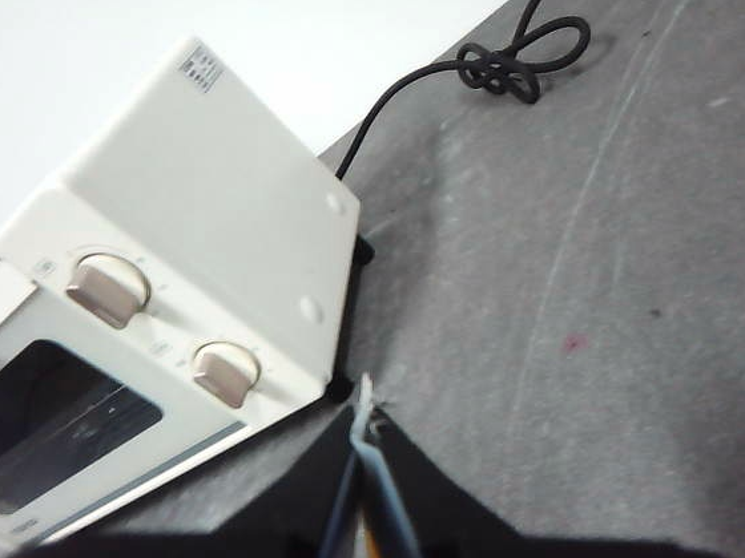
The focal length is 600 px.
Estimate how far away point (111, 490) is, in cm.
43.1
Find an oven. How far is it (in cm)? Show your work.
Position in the image: (221, 173)
Endpoints: (12, 220), (235, 444)
Span in the image = sqrt((235 - 12)**2 + (444 - 220)**2) = 316 px
Real span ~ 18.1 cm
Depth = focal length * real span / span in the image = 600 * 18.1 / 316 = 34.4 cm
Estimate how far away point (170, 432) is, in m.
0.379
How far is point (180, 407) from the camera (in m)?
0.361
